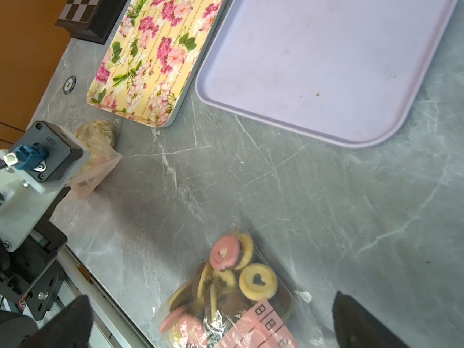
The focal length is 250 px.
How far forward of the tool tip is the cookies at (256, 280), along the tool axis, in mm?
79 mm
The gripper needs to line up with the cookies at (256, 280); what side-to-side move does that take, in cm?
3.4 cm to the right
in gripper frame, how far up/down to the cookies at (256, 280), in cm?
7.8 cm down
